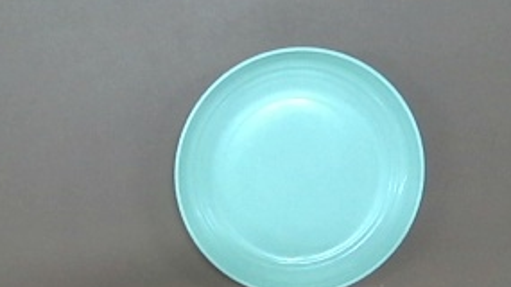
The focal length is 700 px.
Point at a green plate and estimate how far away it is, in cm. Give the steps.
Position in the image: (298, 174)
Edges: (176, 171), (424, 171)
Size in pixels = 424 - 176 = 248 px
True size ≈ 19.6 cm
Depth = focal length · true size / size in pixels = 700 · 19.6 / 248 = 55.3 cm
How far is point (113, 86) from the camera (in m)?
0.558
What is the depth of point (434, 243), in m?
0.585
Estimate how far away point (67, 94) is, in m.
0.558
